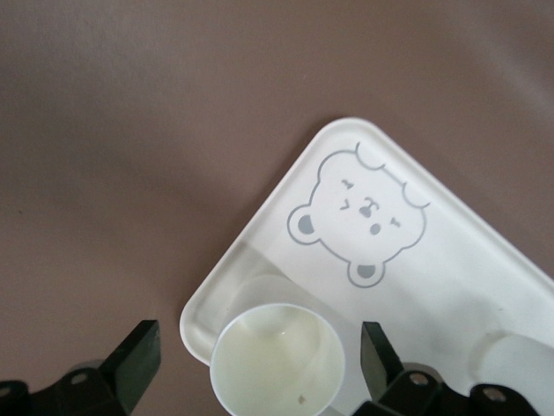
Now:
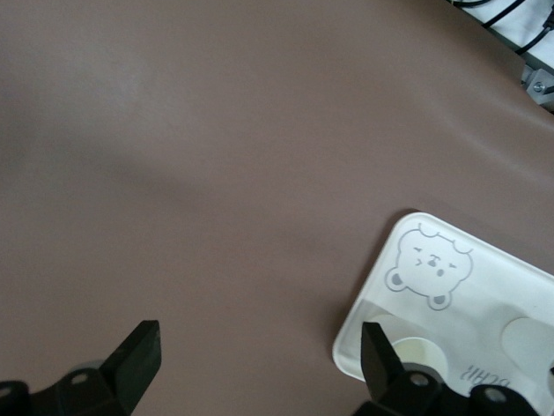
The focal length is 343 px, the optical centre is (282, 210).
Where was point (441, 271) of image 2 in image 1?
[377, 228]
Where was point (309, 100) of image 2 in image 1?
out of view
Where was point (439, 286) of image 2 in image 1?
[370, 251]
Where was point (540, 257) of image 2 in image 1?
[524, 240]
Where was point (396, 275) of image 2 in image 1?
[307, 218]
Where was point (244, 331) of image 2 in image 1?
[41, 257]
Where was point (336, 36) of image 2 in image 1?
out of view
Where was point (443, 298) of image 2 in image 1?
[372, 270]
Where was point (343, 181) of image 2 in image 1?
[249, 43]
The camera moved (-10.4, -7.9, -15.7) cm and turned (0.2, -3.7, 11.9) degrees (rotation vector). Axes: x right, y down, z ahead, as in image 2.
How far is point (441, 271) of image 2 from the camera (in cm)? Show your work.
Same point in image 1: (377, 228)
Lens distortion: small
Without the rotation = (377, 228) rotated by (-0.2, 3.7, -11.9) degrees = (403, 207)
Parallax in y = 207 - 271 = -64 px
Pixels from centre = 207 - 210 = -3 px
Depth = (focal length * move down - pixels from centre * move ahead) / parallax = (343 * (-7.9) - (-3) * (-15.7)) / (-64) = (-2709.7 - 47.1) / (-64) = -2756.8 / (-64) = 43.1 cm
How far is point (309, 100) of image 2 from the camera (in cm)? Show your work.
Same point in image 1: out of view, so can't triangulate
Depth: about 39.2 cm
